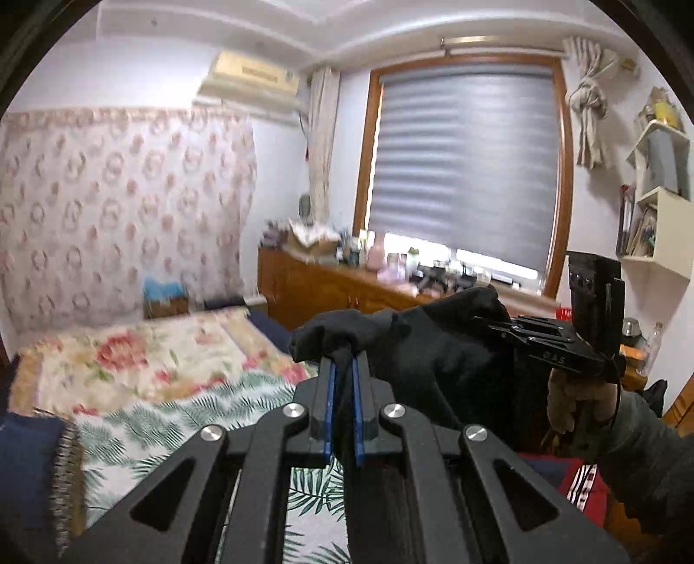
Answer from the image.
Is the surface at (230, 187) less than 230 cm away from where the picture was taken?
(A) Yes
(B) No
(A) Yes
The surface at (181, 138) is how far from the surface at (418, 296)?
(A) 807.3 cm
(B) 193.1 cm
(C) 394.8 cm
(B) 193.1 cm
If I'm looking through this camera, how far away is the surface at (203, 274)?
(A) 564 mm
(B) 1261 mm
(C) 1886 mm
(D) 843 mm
(C) 1886 mm
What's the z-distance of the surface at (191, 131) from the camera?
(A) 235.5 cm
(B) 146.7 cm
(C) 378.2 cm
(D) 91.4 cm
(B) 146.7 cm
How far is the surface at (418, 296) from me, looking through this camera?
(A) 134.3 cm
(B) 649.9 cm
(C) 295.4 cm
(A) 134.3 cm
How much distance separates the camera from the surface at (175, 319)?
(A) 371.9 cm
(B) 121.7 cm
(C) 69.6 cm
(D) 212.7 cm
(B) 121.7 cm
